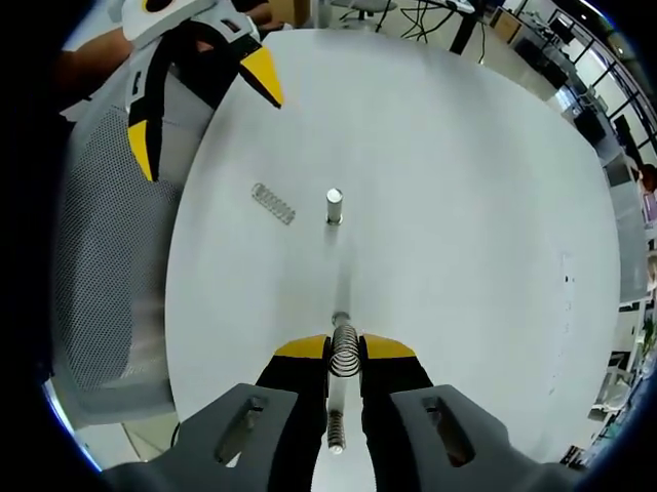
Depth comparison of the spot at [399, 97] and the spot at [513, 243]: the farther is the spot at [399, 97].
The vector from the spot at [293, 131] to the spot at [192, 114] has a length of 160 mm.
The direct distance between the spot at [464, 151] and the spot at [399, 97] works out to 118 mm.
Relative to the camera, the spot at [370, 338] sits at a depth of 104 mm.
